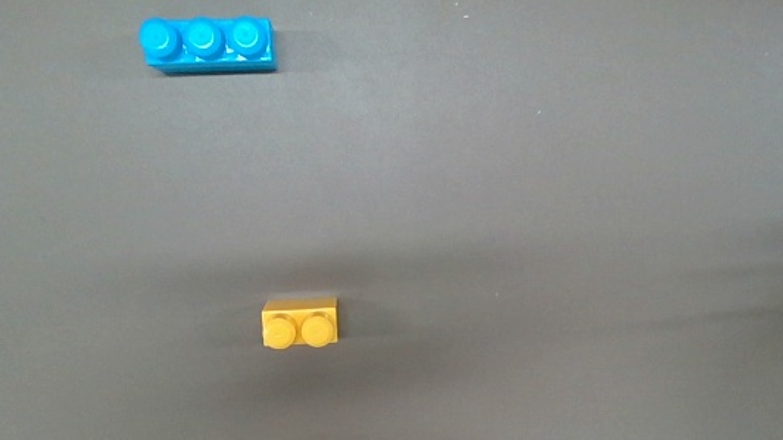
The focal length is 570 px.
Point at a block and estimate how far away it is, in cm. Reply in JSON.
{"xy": [197, 46], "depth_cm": 41.7}
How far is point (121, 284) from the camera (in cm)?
49.7
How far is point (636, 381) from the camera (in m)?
0.565
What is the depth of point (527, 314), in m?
0.539
